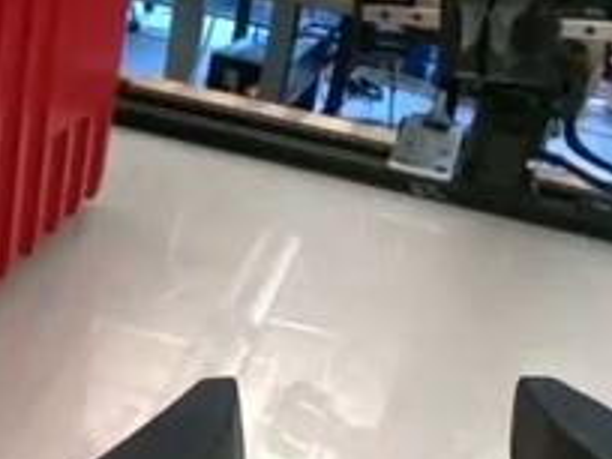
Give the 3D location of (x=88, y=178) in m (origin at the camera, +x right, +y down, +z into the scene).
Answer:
(-0.128, -0.030, 0.571)

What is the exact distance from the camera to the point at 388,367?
1.658 feet

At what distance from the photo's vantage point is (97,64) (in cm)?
53.9

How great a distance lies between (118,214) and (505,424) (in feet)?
0.948

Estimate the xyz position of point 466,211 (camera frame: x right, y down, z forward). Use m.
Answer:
(0.126, -0.014, 0.775)

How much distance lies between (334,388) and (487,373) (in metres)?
0.095

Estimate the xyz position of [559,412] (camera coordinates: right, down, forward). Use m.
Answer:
(0.025, 0.018, 0.094)

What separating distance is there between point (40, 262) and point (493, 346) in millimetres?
260

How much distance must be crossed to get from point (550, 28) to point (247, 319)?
0.788 ft

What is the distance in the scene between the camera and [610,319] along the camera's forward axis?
620 mm

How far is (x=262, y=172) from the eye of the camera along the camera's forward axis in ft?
2.522

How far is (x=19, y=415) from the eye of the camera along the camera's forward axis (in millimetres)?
402

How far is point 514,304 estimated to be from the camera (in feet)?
2.023

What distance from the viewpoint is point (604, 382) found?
0.535 meters

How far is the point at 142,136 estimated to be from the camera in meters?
0.807

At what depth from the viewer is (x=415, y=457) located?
0.431 metres
